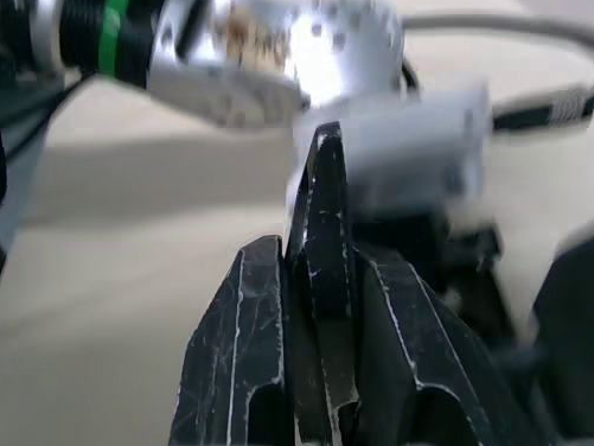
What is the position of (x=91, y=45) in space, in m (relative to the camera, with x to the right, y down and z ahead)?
(-0.092, -0.079, 0.202)

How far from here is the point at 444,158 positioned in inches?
4.39

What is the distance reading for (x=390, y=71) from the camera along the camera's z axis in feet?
0.63

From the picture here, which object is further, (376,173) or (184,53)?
(184,53)

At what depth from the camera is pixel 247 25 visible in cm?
20.5

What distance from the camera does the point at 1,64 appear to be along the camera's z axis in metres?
0.22

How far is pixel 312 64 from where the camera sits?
0.650ft

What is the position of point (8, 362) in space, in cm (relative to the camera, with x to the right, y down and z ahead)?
(-12.3, 6.0, 19.8)

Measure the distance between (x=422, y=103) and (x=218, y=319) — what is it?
75mm

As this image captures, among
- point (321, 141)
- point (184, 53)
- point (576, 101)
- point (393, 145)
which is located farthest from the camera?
point (184, 53)

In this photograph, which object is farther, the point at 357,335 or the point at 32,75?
the point at 32,75

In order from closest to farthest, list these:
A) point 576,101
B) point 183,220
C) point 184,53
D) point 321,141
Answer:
point 321,141 → point 576,101 → point 184,53 → point 183,220

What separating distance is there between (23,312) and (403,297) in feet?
0.67

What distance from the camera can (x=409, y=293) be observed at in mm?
72

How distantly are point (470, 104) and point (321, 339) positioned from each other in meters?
0.07

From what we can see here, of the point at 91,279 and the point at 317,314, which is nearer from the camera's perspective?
the point at 317,314

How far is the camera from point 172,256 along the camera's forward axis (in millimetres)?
231

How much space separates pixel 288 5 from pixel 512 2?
0.26 meters

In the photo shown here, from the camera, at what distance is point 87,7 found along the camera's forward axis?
195 millimetres

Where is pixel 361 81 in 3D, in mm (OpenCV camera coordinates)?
(26, -58, 189)

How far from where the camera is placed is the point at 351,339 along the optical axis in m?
0.08

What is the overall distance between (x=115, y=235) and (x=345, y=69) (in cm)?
14.5

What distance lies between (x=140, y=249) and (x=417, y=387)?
0.656 feet
